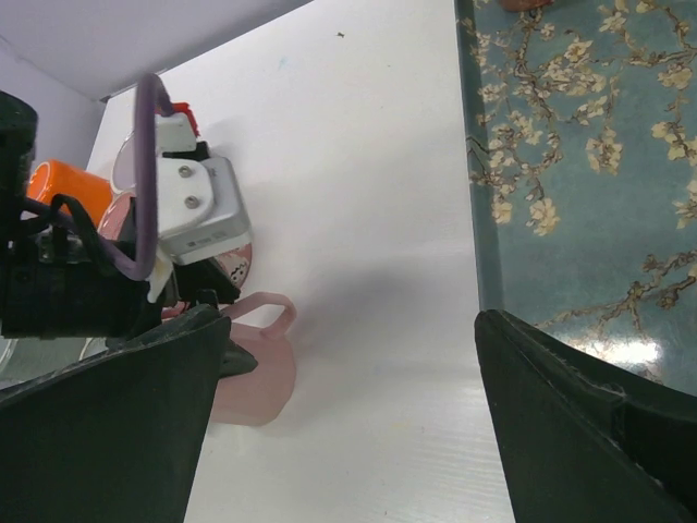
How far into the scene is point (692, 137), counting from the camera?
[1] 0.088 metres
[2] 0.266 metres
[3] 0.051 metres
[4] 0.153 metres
2
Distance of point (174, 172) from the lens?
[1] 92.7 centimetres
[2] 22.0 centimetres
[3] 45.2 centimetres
2
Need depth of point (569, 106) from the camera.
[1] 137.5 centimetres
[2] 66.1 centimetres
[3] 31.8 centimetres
3
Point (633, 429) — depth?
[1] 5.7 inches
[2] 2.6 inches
2
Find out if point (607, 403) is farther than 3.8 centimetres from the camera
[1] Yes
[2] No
1
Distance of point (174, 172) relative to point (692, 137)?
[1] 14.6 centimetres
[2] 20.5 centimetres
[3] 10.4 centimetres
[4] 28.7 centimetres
4
